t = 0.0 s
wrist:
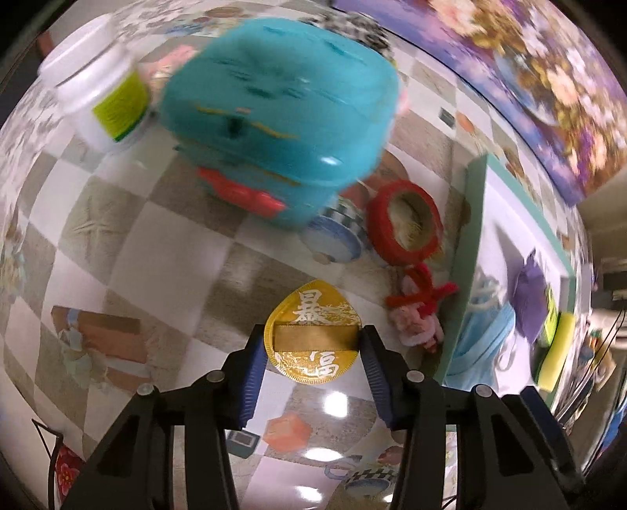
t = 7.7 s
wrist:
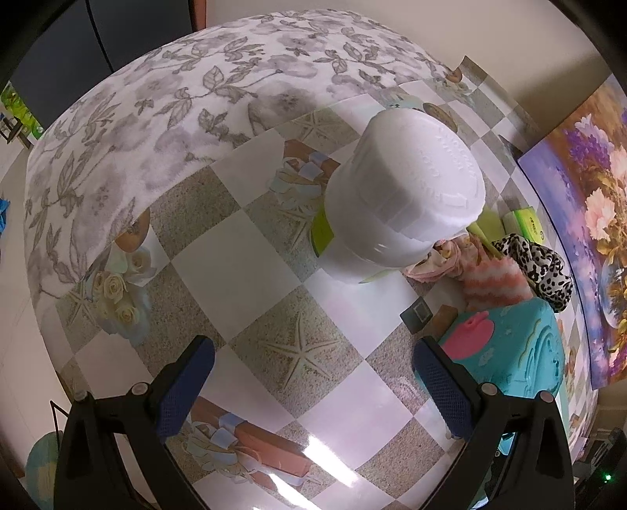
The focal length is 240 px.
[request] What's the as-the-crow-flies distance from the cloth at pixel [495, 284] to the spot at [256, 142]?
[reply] ~216 millimetres.
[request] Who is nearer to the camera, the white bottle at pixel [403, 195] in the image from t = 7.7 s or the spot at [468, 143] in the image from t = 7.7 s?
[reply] The white bottle at pixel [403, 195] in the image from t = 7.7 s.
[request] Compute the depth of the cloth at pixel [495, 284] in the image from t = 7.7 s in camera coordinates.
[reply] ~140 millimetres.
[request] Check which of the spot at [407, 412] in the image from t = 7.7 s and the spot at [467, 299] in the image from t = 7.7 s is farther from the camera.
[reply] The spot at [467, 299] in the image from t = 7.7 s.
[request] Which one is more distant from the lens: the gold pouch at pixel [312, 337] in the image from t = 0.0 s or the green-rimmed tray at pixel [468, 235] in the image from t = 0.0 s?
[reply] The green-rimmed tray.
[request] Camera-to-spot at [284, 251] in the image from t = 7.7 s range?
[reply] ~157 millimetres.
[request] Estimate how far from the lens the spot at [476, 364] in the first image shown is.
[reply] ~132 millimetres.
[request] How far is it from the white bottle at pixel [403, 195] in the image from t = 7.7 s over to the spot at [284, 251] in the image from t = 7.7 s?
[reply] ~104 millimetres.
